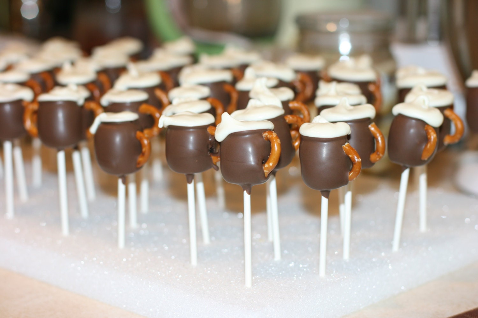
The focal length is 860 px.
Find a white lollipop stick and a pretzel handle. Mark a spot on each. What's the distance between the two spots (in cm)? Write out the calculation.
White lollipop stick: pixel (247, 240), depth ≈ 62.6 cm
Pretzel handle: pixel (273, 151), depth ≈ 59.5 cm
Difference across the image ≈ 6.7 cm
Depth difference = 62.6 - 59.5 = 3.1 cm
Distance = √(difference across the image² + depth difference²) = √(6.7² + 3.1²) = 7.4 cm
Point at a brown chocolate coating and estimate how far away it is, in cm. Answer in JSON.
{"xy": [244, 158], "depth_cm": 59.5}
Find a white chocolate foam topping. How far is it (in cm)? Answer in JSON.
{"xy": [238, 126], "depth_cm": 59.3}
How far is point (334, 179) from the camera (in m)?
0.608
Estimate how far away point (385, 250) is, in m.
0.685
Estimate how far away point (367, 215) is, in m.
0.761
